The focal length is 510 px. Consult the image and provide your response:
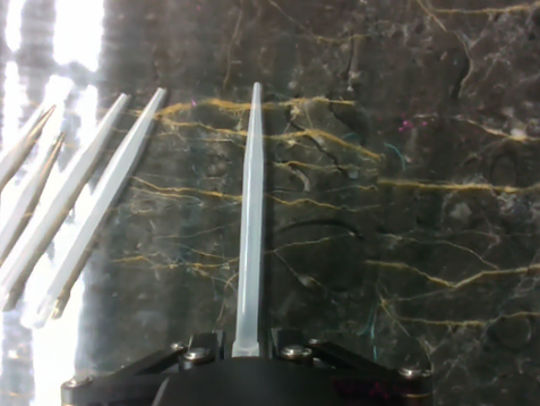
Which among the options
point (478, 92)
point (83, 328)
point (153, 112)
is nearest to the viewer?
point (478, 92)

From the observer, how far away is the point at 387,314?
0.260 metres

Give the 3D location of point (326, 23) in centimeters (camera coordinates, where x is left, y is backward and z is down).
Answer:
(-2.7, -24.4, -8.5)

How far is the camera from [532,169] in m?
0.240

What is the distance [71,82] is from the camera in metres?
0.267

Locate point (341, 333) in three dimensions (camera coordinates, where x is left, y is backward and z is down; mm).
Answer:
(-37, -266, 67)

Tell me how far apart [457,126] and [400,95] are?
30mm

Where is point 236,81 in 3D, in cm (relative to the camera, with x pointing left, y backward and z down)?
(1.7, -25.4, -6.1)

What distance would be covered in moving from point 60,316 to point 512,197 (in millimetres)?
245

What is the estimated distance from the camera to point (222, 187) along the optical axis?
0.263 meters

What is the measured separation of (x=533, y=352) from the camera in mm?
252

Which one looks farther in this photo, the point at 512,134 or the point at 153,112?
the point at 153,112

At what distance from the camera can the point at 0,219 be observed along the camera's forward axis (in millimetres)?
284

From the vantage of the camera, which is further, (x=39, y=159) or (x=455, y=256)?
(x=39, y=159)

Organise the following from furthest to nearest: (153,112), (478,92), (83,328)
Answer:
(83,328) → (153,112) → (478,92)

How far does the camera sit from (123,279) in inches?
10.99

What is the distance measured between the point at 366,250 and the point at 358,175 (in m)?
0.038

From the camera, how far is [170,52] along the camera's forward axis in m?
0.256

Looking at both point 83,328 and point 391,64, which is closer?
point 391,64

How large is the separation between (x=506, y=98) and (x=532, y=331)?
0.112m

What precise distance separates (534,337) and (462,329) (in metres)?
0.033

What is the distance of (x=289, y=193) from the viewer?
259mm

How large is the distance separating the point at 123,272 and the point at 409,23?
193mm
